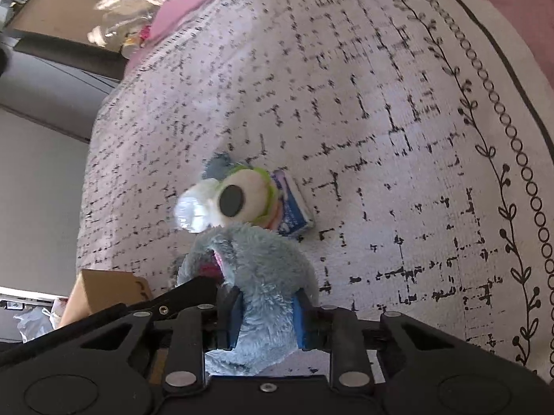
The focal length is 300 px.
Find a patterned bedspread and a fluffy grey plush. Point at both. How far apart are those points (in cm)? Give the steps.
Patterned bedspread: at (419, 127), depth ≈ 20.0 cm
Fluffy grey plush: at (265, 264), depth ≈ 13.8 cm
Offset across the image ≈ 15.2 cm
Depth offset = 20.0 - 13.8 = 6.2 cm
Total distance = √(offset across the image² + depth offset²) = √(15.2² + 6.2²) = 16.4 cm
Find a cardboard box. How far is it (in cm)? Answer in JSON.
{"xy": [98, 291], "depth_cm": 29.7}
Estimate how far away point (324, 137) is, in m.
0.242
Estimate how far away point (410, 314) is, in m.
0.180
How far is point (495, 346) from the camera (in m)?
0.139
